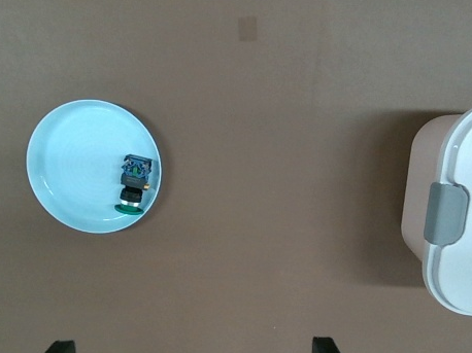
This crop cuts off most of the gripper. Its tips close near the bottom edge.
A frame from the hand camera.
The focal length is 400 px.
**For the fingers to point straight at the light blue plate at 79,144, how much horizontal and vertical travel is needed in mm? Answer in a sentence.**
That's 186 millimeters left and 97 millimeters up.

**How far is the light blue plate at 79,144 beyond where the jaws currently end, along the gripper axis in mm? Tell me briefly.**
395 millimeters from the fingertips.

